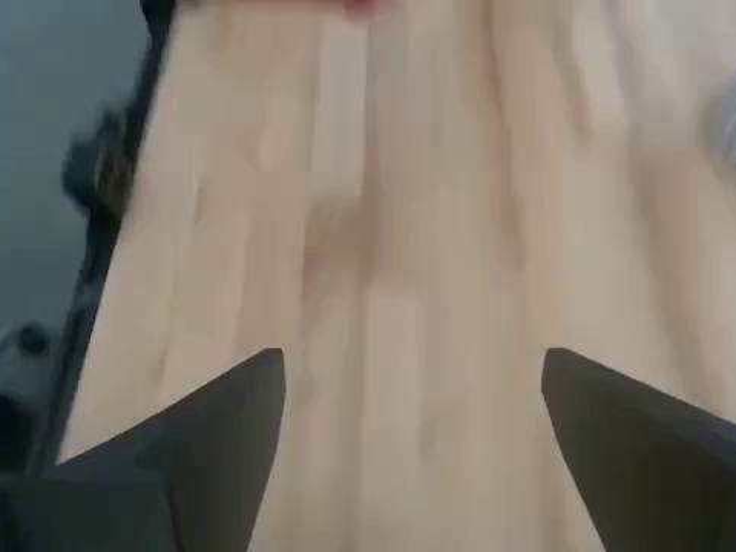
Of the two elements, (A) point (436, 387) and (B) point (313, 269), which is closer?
(A) point (436, 387)

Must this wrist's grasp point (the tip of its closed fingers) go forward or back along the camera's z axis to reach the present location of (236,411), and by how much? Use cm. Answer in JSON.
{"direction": "back", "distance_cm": 3.2}

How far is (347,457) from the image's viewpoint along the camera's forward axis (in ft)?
1.10

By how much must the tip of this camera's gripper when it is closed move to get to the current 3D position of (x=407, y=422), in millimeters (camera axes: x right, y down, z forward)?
(15, 84, 240)

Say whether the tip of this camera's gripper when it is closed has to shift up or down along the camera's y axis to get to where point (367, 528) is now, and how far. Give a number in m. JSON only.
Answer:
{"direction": "down", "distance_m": 0.144}

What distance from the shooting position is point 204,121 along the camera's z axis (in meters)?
0.45

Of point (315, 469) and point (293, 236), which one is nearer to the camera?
point (315, 469)

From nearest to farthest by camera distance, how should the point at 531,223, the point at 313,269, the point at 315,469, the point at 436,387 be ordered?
the point at 315,469, the point at 436,387, the point at 313,269, the point at 531,223

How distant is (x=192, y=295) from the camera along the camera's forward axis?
37.6cm

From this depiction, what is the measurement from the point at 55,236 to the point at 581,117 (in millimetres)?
482

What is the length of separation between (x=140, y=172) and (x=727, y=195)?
0.53 m

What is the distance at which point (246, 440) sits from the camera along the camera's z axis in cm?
8.2

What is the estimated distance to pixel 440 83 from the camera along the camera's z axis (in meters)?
0.49

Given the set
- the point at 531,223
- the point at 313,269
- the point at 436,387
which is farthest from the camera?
the point at 531,223

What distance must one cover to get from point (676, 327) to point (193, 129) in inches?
17.35

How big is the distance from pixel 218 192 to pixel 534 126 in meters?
0.30

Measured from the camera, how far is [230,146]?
17.19 inches

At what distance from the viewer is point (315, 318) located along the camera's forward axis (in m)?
0.38

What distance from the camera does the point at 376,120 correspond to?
1.514 ft

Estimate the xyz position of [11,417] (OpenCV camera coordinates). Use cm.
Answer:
(-24.6, 9.8, 34.2)

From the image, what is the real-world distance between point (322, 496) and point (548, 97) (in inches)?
16.43

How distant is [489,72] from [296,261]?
28.3 cm

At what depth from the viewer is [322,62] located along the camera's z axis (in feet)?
1.60

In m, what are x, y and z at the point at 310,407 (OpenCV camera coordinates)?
(-0.040, 0.092, 0.348)

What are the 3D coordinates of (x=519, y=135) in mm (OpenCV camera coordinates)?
(143, -132, 467)

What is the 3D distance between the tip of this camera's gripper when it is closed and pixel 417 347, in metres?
0.27

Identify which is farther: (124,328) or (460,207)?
(460,207)
